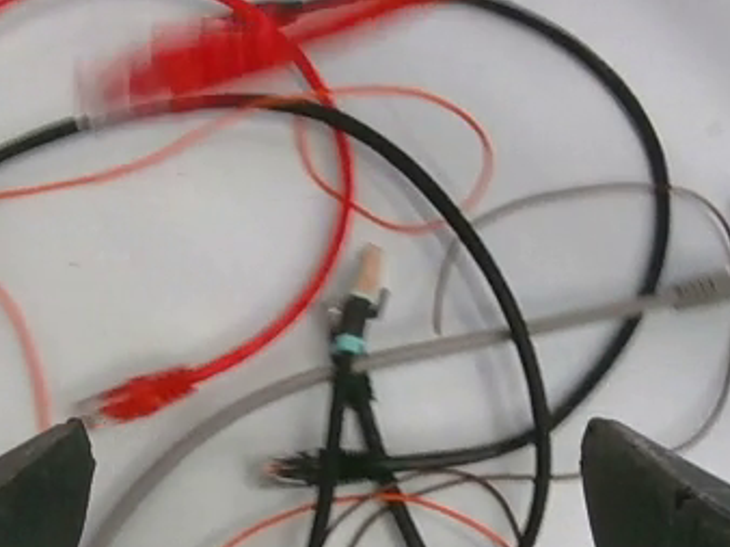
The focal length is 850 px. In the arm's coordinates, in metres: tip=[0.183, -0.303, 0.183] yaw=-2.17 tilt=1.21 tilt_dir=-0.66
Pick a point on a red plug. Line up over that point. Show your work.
Red plug: pixel (147, 392)
Where the gripper would land: (267, 536)
Error right in the image ≈ -0.046 m
Error up in the image ≈ 0.050 m
Image right, in the arm's axes = (cos(yaw), sin(yaw)) = (cos(-2.17), sin(-2.17)) = (-0.564, -0.826)
Image up, in the arm's axes = (-sin(yaw), cos(yaw)) = (0.826, -0.564)
Move = error right × image right + error up × image up = -0.046 × (-0.564, -0.826) + 0.050 × (0.826, -0.564) = (0.067, 0.010) m
New position = tip + move = (0.183, -0.303) + (0.067, 0.010) = (0.250, -0.293) m
Distance to move = √(0.067² + 0.010²) = 0.068 m
Lined up already (within 0.02 m)? 0.068 ≥ 0.02, so no
